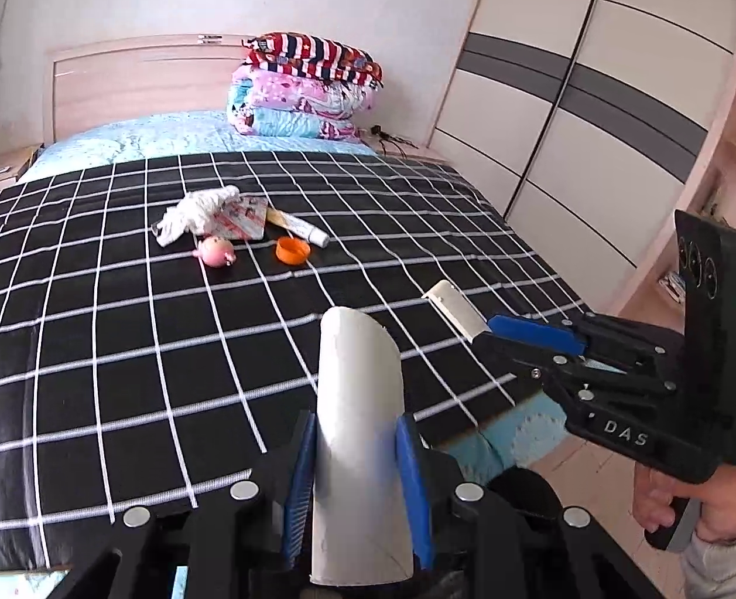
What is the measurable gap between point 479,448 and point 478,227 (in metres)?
0.36

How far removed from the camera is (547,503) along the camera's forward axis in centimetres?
43.3

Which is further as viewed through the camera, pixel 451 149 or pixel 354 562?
pixel 451 149

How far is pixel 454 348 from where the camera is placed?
0.29m

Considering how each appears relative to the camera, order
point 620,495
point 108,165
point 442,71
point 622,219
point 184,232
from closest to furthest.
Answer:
1. point 184,232
2. point 108,165
3. point 620,495
4. point 622,219
5. point 442,71

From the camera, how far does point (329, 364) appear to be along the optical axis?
0.403ft

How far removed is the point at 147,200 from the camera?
1.105ft

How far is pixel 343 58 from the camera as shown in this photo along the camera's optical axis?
1.39 metres

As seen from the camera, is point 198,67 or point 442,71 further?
point 442,71

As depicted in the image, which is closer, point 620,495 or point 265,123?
point 620,495

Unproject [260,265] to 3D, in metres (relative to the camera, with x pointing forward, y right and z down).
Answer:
(0.305, -0.094, -0.031)

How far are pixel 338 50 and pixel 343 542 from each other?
1784 millimetres

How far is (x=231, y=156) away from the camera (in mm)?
467

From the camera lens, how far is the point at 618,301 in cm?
140.4

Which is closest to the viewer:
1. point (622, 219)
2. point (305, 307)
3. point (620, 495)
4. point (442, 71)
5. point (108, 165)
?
point (305, 307)

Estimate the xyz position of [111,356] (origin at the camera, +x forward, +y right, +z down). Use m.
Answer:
(0.193, -0.171, 0.034)

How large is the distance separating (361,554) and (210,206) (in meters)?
0.30

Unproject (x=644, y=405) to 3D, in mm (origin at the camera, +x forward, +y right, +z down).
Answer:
(112, 116, 40)

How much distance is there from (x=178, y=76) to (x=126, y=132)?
0.41 m

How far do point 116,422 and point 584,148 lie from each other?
6.561 feet

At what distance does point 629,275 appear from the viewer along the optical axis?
138.3 cm

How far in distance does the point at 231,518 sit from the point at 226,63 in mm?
2029

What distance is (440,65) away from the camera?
199.3 centimetres
